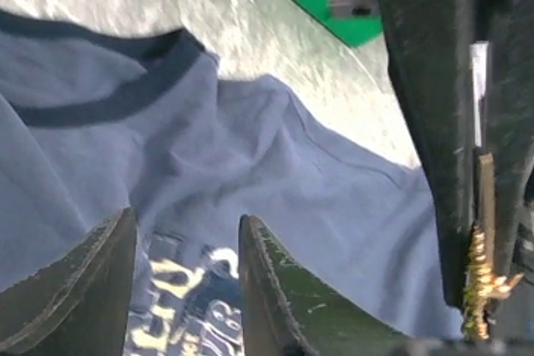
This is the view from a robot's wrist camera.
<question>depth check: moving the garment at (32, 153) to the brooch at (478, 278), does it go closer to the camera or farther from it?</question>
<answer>Closer</answer>
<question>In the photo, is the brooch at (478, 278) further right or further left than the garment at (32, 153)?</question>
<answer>Right</answer>
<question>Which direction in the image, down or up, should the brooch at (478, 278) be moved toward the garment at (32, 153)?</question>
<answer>Up</answer>
